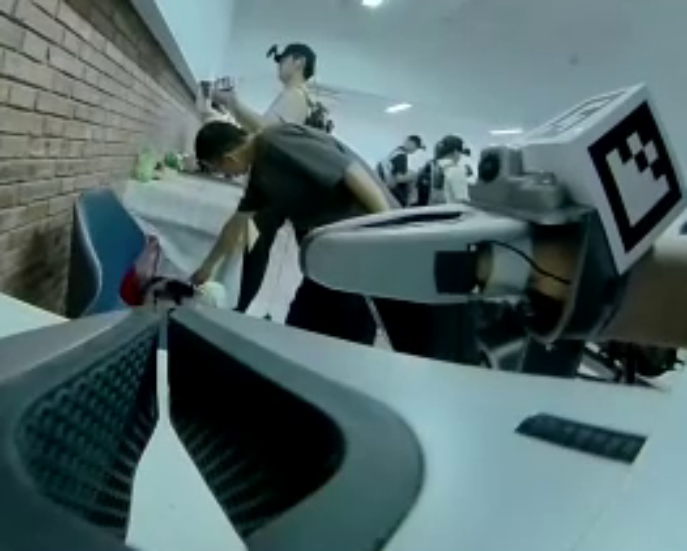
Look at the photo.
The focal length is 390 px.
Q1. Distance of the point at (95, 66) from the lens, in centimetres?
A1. The point at (95, 66) sits about 92.8 centimetres away.

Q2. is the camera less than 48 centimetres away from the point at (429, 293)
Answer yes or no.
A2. yes

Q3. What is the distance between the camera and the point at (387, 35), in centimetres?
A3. Looks like 450.4 centimetres.

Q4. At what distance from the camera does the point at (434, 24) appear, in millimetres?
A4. Estimated at 4558 millimetres.

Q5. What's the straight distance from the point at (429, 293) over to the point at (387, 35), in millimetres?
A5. I get 5183 millimetres.

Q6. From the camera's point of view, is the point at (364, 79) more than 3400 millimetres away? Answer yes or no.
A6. yes

